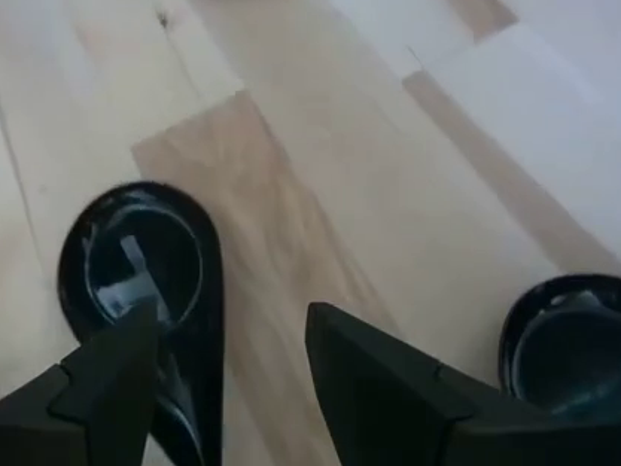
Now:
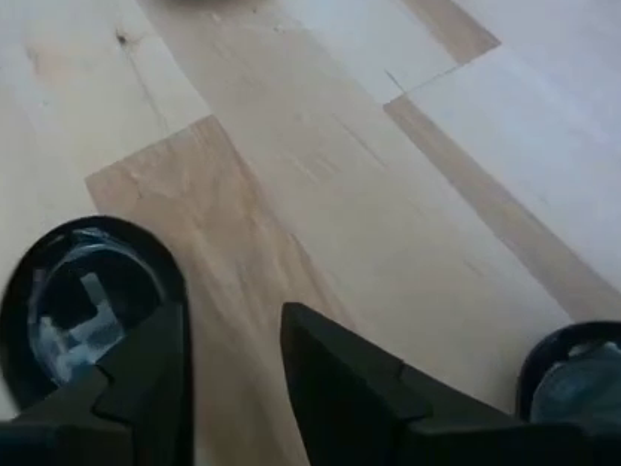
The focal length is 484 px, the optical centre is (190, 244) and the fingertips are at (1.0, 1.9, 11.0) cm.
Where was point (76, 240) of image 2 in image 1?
[125, 201]
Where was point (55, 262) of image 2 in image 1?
[107, 220]
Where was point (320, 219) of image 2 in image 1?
[340, 184]
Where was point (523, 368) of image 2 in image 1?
[508, 316]
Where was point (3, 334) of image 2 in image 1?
[62, 281]
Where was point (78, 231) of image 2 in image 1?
[126, 194]
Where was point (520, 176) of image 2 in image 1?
[526, 145]
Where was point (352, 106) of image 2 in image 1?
[373, 80]
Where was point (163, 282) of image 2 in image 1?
[199, 238]
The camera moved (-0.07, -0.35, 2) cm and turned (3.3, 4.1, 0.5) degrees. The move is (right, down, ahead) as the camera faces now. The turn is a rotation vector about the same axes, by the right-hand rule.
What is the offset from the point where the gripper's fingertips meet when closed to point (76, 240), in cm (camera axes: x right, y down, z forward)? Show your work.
Same point in image 1: (125, 201)
Lens distortion: small
With the camera's turn undone = (125, 201) rotated by (-3.3, -4.1, -0.5) degrees = (89, 229)
Disparity in x = 89 - 76 = 13 px
Pixels from centre = 89 - 190 = -101 px
Depth = (focal length · move right - pixels from centre · move ahead) / disparity = (484 · (-0.07) - (-101) · 2) / 13 = (-33.88 - (-202)) / 13 = 168.12 / 13 = 12.9 cm
Right of the camera = (x - centre x) · depth / focal length = (76 - 190) · 12.9 / 484 = -3.0 cm
Down from the camera = (y - centre y) · depth / focal length = (240 - 244) · 12.9 / 484 = -0.1 cm
Offset = (right, down, depth) - fingertips = (-3.0, -0.1, 12.9) - (1.0, 1.9, 11.0) = (-4.0, -2.0, 1.9) cm
Between the fingers? no
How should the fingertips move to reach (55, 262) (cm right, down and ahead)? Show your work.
Same point in image 1: (107, 220)
Lens distortion: small
With the camera's turn undone = (107, 220) rotated by (-3.3, -4.1, -0.5) degrees = (71, 249)
Disparity in x = 71 - 55 = 16 px
Pixels from centre = 71 - 190 = -119 px
Depth = (focal length · move right - pixels from centre · move ahead) / disparity = (484 · (-0.07) - (-119) · 2) / 16 = (-33.88 - (-238)) / 16 = 204.12 / 16 = 12.8 cm
Right of the camera = (x - centre x) · depth / focal length = (55 - 190) · 12.8 / 484 = -3.6 cm
Down from the camera = (y - centre y) · depth / focal length = (262 - 244) · 12.8 / 484 = 0.5 cm
Offset = (right, down, depth) - fingertips = (-3.6, 0.5, 12.8) - (1.0, 1.9, 11.0) = (-4.6, -1.4, 1.8) cm
Between the fingers? no
